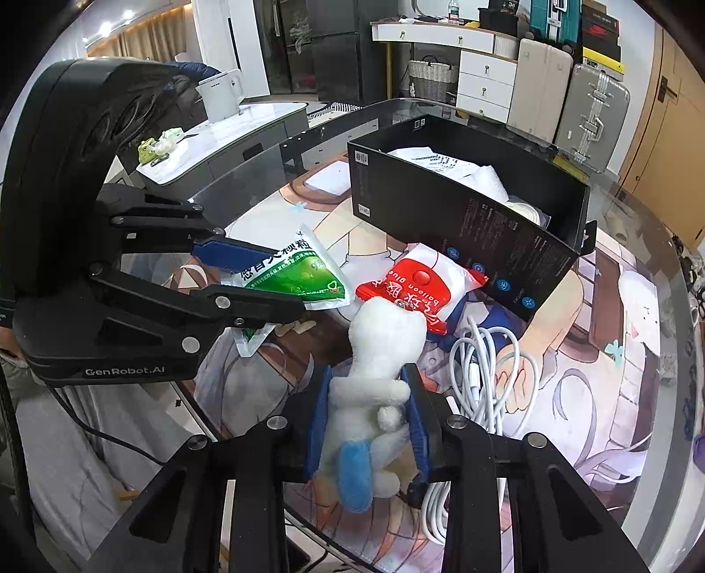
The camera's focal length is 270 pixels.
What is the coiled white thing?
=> A cable
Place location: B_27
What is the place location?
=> The place location is B_27.
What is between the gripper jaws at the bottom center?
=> It is a white plush toy with a blue patch.
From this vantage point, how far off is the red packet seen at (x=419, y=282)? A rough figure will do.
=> 17 cm
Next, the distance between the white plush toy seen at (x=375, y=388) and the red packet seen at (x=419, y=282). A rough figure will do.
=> 9 cm
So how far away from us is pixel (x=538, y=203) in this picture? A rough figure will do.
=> 20 cm
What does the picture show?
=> Black grippers work over a cluttered glass-topped table, one holding a white plush toy, with packets, a coiled white cable and an open black box nearby.
